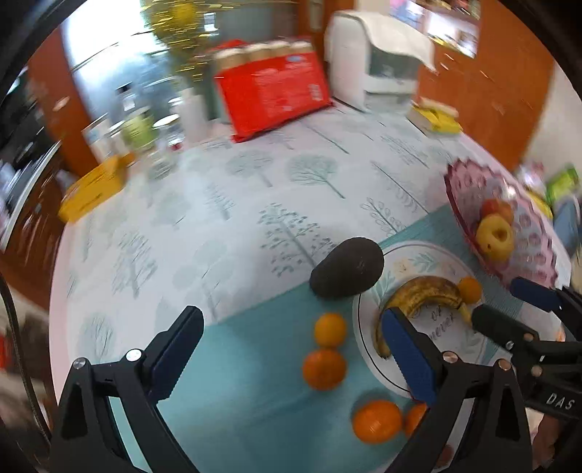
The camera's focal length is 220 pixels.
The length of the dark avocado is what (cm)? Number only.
7.8
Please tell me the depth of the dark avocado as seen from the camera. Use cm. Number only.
20.5
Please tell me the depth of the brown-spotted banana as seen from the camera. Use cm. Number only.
20.4
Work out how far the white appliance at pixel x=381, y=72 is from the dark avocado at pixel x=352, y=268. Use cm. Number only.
52.1
